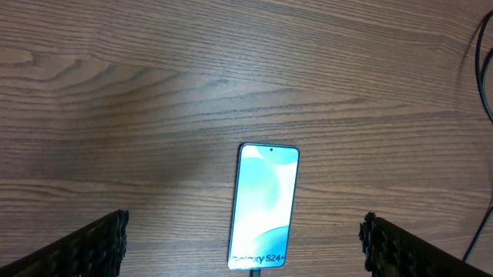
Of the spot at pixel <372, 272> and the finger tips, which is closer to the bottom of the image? The spot at pixel <372, 272>.
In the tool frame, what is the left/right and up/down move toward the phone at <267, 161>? 0.025 m to the right / 0.083 m down.
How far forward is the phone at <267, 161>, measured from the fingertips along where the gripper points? 0.184 m.
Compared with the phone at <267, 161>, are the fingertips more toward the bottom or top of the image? Bottom.
